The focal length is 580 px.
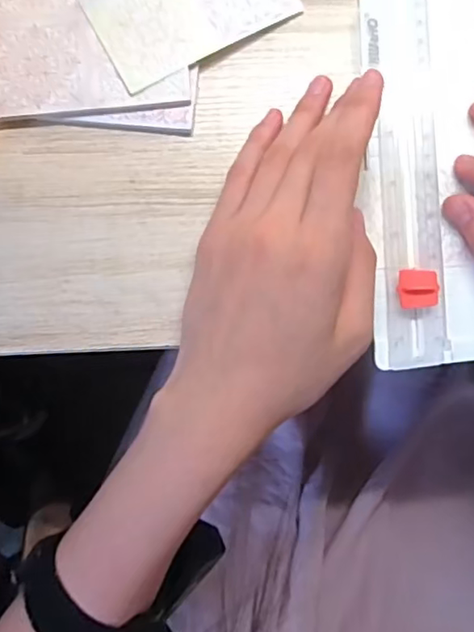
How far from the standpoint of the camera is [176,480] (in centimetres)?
25.8

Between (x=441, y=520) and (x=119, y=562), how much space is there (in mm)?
284

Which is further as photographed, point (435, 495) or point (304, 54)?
point (435, 495)

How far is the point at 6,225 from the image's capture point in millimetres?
293

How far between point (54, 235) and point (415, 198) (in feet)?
0.59

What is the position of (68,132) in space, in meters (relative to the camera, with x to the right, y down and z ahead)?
(-0.085, -0.094, 0.292)

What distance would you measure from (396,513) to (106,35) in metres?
0.38

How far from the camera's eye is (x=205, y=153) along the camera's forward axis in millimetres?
286

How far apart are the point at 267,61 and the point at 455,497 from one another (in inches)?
14.22

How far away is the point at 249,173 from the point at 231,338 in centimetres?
7.9

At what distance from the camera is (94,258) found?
29.1 cm

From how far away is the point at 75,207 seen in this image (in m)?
0.29

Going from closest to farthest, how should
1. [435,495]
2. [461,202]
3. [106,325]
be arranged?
[461,202]
[106,325]
[435,495]

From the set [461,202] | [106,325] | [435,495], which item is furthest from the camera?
[435,495]

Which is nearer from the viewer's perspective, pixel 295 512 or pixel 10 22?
pixel 10 22

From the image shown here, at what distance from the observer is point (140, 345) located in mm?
290

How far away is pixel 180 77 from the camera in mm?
275

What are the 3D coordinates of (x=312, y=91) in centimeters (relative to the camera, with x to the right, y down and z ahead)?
(3.7, -11.1, 27.2)

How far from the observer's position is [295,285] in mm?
236

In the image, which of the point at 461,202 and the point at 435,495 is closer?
the point at 461,202

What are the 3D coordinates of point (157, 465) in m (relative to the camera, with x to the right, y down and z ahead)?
(-0.033, 0.061, 0.261)

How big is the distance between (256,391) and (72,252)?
0.12 metres

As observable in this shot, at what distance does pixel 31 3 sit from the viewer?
0.28 meters
